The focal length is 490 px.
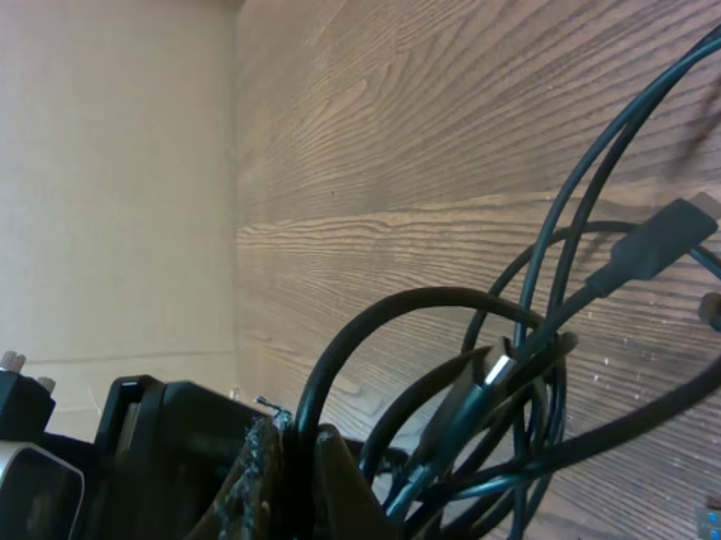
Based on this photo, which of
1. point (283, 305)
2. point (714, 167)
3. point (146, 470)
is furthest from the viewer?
point (283, 305)

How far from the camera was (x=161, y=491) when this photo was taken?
14.5cm

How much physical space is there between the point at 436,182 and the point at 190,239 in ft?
1.92

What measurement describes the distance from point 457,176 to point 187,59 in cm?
66.6

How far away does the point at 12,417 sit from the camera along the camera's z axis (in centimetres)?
10.1

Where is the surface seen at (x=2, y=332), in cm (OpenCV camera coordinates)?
(-54.6, 9.6, 68.8)

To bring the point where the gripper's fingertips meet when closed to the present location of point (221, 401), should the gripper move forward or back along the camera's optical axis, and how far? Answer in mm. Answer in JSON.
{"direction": "forward", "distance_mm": 64}

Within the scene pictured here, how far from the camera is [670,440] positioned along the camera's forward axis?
0.726ft

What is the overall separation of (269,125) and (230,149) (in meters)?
0.19

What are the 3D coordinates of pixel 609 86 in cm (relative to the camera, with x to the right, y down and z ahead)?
(11.6, -8.7, 24.2)

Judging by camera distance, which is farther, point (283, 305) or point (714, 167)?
point (283, 305)

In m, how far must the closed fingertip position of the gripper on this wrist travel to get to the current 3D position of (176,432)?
0.08

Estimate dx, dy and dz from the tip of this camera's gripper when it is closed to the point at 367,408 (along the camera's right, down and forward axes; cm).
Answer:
(1.5, 9.4, 35.8)

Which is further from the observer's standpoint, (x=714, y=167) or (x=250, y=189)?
(x=250, y=189)

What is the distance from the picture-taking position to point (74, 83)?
0.72m

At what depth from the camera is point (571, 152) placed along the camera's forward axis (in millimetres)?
260

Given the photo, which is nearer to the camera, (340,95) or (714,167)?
(714,167)

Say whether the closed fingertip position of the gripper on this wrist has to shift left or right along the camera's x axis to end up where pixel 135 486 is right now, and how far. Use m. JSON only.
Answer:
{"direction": "left", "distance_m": 0.058}

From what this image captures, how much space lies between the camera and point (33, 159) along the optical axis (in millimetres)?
699

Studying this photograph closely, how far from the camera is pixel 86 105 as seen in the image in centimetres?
73.3

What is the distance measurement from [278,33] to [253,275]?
1.168ft

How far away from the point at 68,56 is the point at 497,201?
740 mm

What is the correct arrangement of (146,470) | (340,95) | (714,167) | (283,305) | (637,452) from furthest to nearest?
1. (283,305)
2. (340,95)
3. (637,452)
4. (714,167)
5. (146,470)

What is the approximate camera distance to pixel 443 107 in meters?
0.35

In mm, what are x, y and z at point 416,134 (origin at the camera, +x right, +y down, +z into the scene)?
(42, -103, 375)

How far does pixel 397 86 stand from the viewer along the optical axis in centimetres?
39.6

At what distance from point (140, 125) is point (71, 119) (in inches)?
4.11
